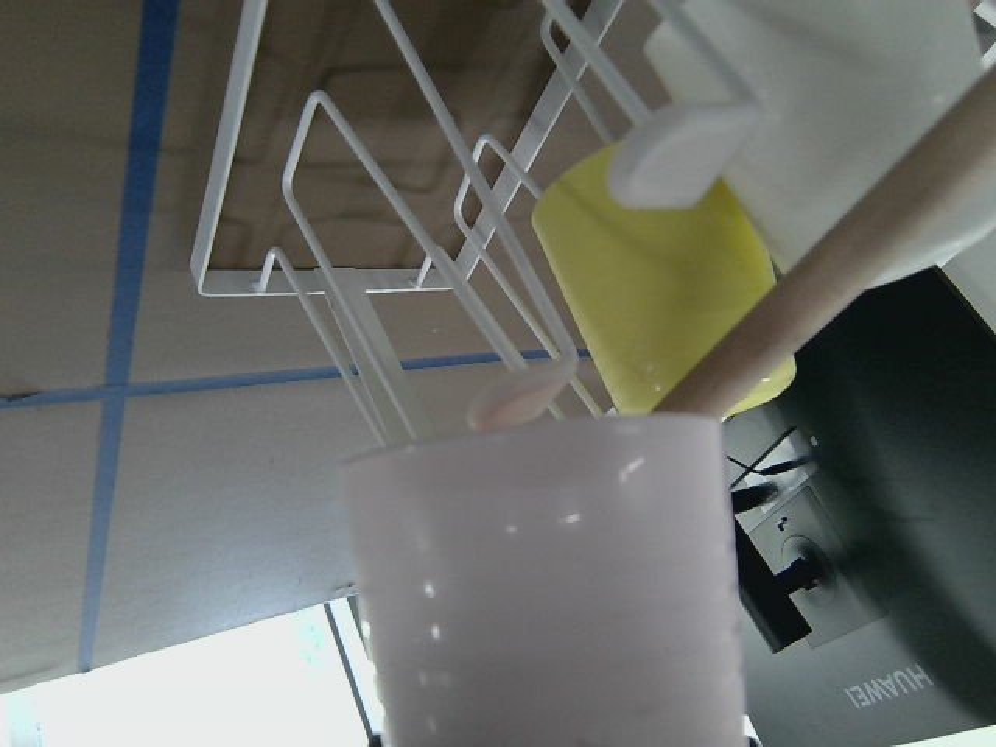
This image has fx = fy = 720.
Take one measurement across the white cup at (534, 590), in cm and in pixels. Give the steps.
True size ~ 5.7 cm
Endpoints: (361, 602), (735, 578)
Size in pixels = sqrt((735 - 361)**2 + (602 - 578)**2) = 375 px
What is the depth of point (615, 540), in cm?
9.2
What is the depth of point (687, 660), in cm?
9.7
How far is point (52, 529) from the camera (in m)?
0.413
